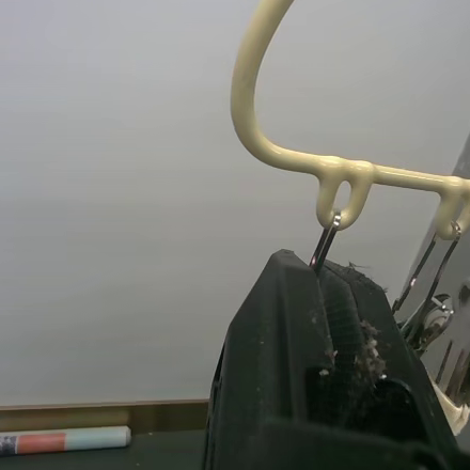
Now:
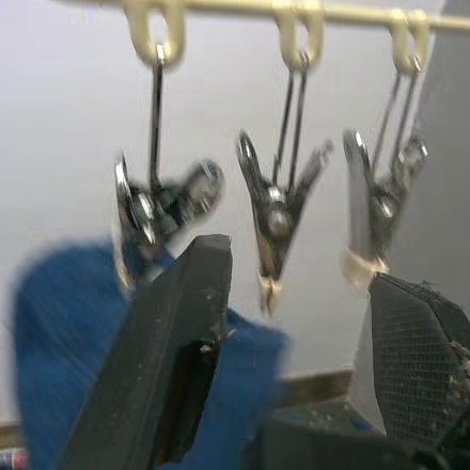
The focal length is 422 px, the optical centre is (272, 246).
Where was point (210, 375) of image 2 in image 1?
on the gripper
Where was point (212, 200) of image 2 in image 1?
moved
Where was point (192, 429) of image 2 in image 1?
on the gripper
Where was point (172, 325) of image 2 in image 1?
on the gripper
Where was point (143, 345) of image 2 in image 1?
on the gripper
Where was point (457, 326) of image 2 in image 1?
on the gripper
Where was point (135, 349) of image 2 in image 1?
on the gripper
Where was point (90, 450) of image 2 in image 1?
on the gripper
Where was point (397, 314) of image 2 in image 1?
on the gripper
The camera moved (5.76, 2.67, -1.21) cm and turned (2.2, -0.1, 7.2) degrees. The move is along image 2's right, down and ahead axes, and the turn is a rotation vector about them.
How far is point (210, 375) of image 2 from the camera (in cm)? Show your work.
In image 1: it moves with the camera, so can't triangulate
Depth ≈ 7.0 cm
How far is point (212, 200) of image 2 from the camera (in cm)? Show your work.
In image 1: it moved, so can't triangulate
Depth ≈ 17.9 cm
